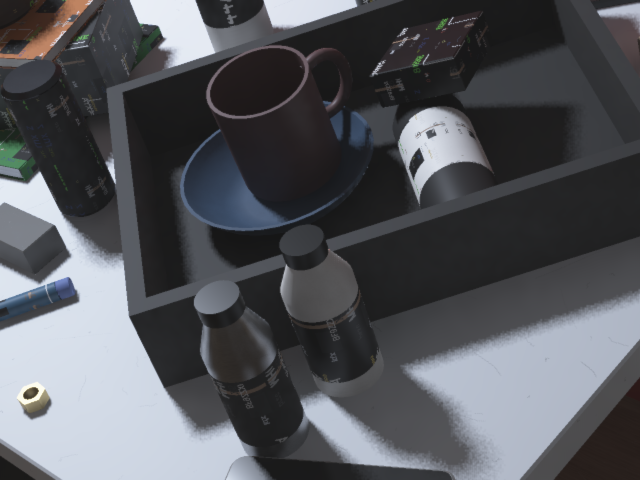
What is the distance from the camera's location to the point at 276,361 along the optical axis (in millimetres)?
940

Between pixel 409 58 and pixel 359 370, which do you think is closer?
pixel 359 370

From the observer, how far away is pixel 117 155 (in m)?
1.165

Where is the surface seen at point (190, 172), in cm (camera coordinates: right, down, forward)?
(-10.6, -5.5, 119.0)

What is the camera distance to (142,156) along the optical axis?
1231mm

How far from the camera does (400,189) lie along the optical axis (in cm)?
115.4

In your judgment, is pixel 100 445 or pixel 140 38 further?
pixel 140 38

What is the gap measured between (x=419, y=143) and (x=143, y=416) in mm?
290

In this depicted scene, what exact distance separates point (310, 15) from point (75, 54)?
0.237 m

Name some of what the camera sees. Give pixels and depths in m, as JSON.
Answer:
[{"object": "bottle", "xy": [328, 314], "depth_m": 0.955}, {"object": "can", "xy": [58, 137], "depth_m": 1.187}]

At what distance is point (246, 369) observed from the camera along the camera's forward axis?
923 millimetres

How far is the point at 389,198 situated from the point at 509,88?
0.508 ft

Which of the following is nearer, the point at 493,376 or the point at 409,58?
the point at 493,376

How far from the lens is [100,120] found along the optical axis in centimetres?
135.1

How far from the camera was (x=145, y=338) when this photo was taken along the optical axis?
3.373 feet

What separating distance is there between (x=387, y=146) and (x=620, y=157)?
251 mm

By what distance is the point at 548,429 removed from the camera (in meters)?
0.937

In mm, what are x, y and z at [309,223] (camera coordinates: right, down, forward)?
(-8, -13, 1125)
